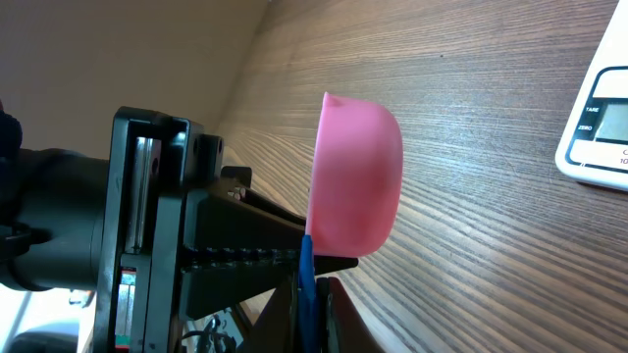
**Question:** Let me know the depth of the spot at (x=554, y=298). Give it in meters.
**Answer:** 0.176 meters.

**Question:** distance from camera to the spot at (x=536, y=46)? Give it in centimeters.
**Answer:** Around 22.9 centimeters.

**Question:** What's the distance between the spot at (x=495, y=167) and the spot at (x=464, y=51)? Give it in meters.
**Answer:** They're about 0.115 meters apart.

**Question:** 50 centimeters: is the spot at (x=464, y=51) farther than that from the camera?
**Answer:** no

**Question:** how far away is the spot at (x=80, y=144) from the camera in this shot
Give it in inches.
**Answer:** The camera is 25.0 inches from the spot at (x=80, y=144).

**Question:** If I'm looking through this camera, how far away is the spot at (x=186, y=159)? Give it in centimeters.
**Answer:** It's about 13.2 centimeters away.

